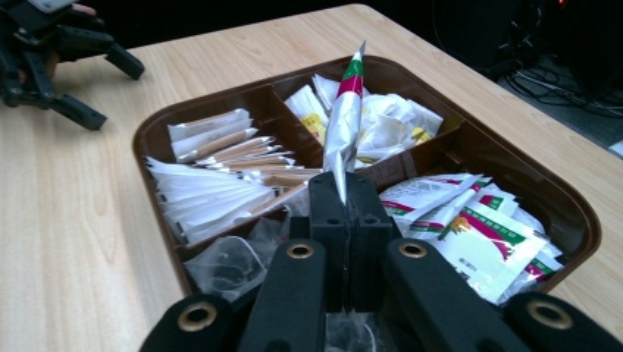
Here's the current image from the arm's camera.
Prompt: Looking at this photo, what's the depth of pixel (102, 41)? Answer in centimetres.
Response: 34.1cm

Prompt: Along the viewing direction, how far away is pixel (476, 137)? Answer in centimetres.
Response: 26.9cm

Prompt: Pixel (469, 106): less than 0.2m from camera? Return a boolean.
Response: false

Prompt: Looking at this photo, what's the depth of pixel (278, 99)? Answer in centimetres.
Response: 29.0cm

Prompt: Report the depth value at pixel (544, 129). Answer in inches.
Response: 14.4in

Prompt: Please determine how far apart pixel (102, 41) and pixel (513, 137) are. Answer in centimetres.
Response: 46.2cm

